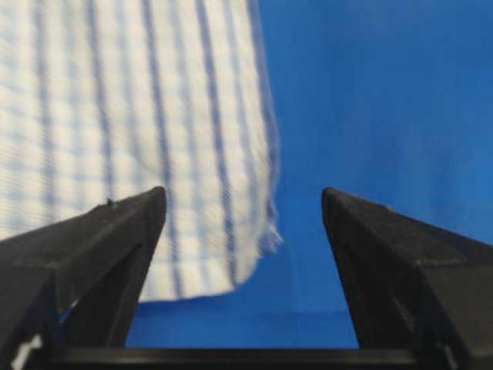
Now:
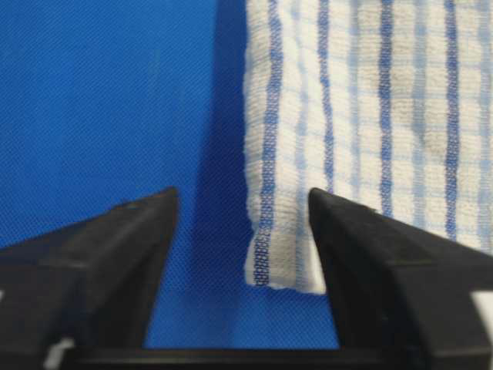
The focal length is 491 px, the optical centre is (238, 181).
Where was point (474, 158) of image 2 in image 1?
[185, 171]
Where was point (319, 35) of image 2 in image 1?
[41, 82]
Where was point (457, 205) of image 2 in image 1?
[178, 213]
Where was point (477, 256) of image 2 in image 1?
on the gripper
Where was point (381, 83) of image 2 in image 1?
[103, 118]
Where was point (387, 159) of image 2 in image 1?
[113, 180]
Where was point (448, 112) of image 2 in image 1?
[159, 135]
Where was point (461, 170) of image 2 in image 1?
[175, 182]
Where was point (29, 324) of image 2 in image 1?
on the gripper
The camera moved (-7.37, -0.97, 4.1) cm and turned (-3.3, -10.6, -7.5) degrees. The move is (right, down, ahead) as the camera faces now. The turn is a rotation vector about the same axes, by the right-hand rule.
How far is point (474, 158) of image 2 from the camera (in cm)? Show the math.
Same point in image 1: (185, 171)
Lens distortion: small
Corrected for the turn = (185, 171) rotated by (3.3, 10.6, 7.5) degrees = (279, 142)
Parallax in x = 279 - 474 = -195 px
Pixels from centre = 279 - 238 = 41 px
Depth = (focal length * move right - pixels from centre * move ahead) / parallax = (491 * (-7.37) - 41 * 4.1) / (-195) = (-3618.67 - 168.1) / (-195) = -3786.77 / (-195) = 19.4 cm
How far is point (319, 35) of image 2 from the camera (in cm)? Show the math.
Same point in image 1: (41, 82)
Lens distortion: small
Corrected for the turn = (41, 82) rotated by (3.3, 10.6, 7.5) degrees = (154, 40)
Parallax in x = 154 - 319 = -165 px
Pixels from centre = 154 - 238 = -84 px
Depth = (focal length * move right - pixels from centre * move ahead) / parallax = (491 * (-7.37) - (-84) * 4.1) / (-165) = (-3618.67 - (-344.4)) / (-165) = -3274.27 / (-165) = 19.8 cm
